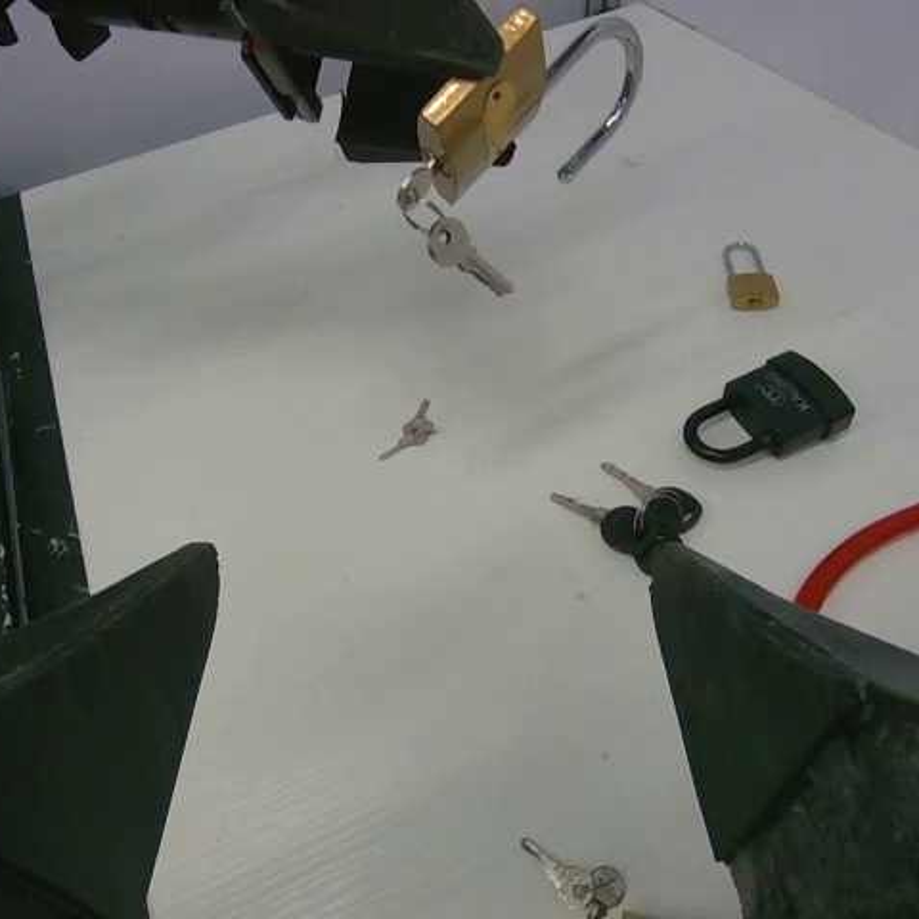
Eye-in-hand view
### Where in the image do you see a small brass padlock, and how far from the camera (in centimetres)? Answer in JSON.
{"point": [751, 288], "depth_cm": 50.3}

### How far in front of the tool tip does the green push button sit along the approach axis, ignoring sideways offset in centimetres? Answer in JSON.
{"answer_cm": null}

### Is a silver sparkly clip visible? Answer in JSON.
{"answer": false}

